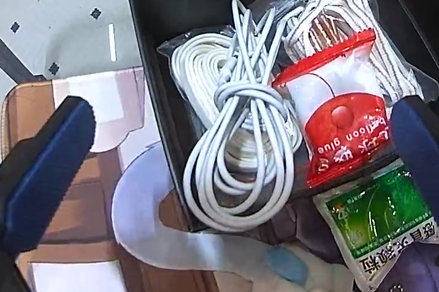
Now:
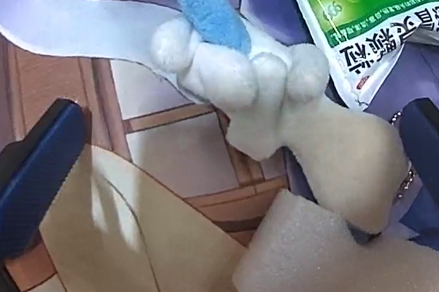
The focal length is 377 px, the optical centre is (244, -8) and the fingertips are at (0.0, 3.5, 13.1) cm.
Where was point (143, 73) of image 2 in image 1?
[236, 279]
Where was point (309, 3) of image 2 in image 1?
[340, 232]
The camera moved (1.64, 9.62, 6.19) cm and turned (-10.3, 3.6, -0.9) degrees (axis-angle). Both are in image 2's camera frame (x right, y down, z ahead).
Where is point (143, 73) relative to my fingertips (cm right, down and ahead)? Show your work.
Match in image 1: (236, 279)
Lens distortion: too large to triangulate
Depth ≈ 12.3 cm
Right of the camera ≈ -3.4 cm
Down from the camera ≈ 2.8 cm
From the fingertips = (right, down, depth) − fingertips = (-3.4, 2.8, 12.3) − (0.0, 3.5, 13.1) = (-3.4, -0.7, -0.8) cm
Between the fingers? maybe
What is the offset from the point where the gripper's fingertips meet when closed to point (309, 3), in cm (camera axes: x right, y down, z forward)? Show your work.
Match in image 1: (340, 232)
Lens distortion: too large to triangulate
Depth ≈ 13.6 cm
Right of the camera = (x − centre x) × depth ÷ focal length = (309 − 244) × 13.6 ÷ 377 = 2.3 cm
Down from the camera = (y − centre y) × depth ÷ focal length = (3 − (-8)) × 13.6 ÷ 377 = 0.4 cm
From the fingertips = (right, down, depth) − fingertips = (2.3, 0.4, 13.6) − (0.0, 3.5, 13.1) = (2.3, -3.1, 0.5) cm
Between the fingers? no
